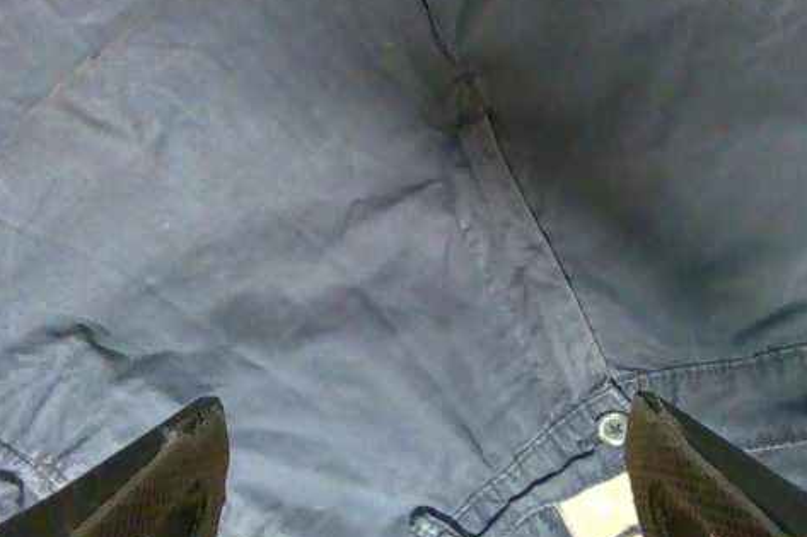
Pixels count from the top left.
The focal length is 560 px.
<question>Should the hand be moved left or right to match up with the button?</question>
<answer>For the button, it's right.</answer>
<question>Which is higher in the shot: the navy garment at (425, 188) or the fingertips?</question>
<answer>In the shot, the navy garment at (425, 188) appears higher than the fingertips.</answer>
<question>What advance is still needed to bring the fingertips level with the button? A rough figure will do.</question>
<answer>5 in along the approach axis.</answer>
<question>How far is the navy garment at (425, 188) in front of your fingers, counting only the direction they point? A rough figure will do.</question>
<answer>Estimated 7 in.</answer>
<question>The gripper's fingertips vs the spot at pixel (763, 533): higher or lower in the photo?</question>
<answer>In the photo, the gripper's fingertips appear higher than the spot at pixel (763, 533).</answer>
